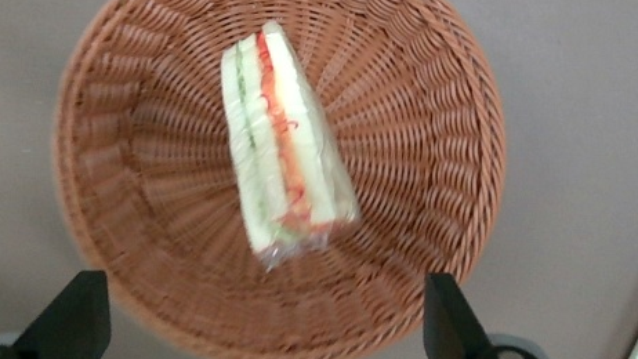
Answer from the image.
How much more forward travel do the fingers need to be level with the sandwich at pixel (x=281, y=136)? approximately 0.140 m
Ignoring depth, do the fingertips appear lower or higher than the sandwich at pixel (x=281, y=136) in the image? lower
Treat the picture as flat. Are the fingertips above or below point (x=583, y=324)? above
